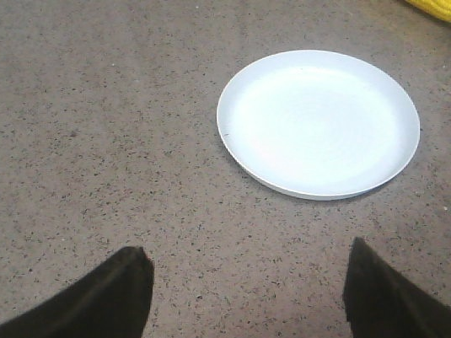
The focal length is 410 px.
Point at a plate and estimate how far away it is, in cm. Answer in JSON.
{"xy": [320, 126], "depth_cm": 39.2}
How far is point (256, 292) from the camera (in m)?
0.299
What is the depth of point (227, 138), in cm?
37.0
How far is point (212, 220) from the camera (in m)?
0.334
